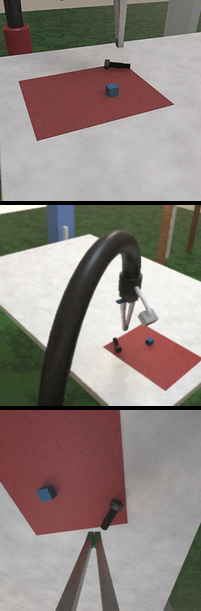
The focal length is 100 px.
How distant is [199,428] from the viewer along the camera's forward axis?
140 millimetres

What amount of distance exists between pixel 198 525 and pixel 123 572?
231 millimetres

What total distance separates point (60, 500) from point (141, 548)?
0.221 m

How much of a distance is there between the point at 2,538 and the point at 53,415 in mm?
291

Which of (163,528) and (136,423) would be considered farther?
(163,528)

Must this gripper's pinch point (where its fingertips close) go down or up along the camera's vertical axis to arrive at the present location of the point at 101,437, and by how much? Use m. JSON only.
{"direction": "up", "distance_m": 0.137}

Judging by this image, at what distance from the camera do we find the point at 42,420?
0.138 metres

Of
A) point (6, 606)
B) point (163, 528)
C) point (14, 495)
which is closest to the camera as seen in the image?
point (14, 495)

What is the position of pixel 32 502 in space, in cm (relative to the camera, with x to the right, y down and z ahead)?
(-13.3, -1.5, 20.1)

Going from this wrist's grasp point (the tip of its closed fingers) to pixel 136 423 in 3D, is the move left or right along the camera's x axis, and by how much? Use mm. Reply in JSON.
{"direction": "right", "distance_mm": 57}

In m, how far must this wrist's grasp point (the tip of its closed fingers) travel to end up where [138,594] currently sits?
0.408

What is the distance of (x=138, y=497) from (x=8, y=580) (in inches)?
19.72

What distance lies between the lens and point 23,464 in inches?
6.54

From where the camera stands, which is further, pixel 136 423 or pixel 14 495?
pixel 14 495

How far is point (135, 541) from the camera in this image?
0.821 ft

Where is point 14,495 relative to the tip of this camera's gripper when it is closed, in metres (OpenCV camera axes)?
(-0.153, -0.063, 0.049)

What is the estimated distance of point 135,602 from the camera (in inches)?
16.99

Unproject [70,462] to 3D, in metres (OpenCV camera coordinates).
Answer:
(-0.047, -0.076, 0.163)

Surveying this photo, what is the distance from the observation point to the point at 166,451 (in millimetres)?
154

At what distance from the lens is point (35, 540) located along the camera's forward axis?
256 millimetres

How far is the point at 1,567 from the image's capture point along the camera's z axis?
0.319m

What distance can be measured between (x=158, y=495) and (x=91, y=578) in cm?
32.2

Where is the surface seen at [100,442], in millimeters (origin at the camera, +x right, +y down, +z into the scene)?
(0, -98, 149)

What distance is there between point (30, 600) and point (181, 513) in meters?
0.637

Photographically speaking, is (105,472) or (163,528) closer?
(105,472)

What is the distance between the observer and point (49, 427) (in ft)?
0.464

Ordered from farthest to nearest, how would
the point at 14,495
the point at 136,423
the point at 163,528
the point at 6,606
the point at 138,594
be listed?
the point at 6,606 > the point at 138,594 > the point at 163,528 > the point at 14,495 > the point at 136,423
